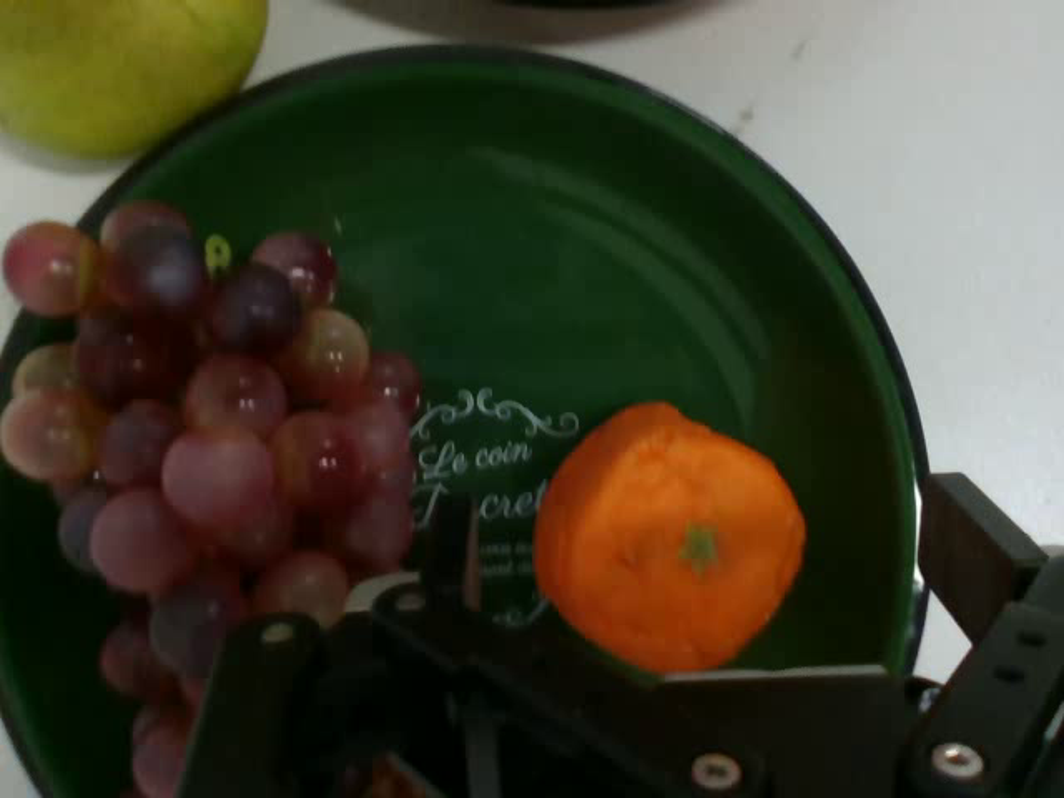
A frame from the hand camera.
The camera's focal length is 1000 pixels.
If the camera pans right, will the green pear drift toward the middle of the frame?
no
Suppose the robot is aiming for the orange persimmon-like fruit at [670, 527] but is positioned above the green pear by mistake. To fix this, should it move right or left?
right
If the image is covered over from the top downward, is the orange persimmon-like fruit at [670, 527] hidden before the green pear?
no
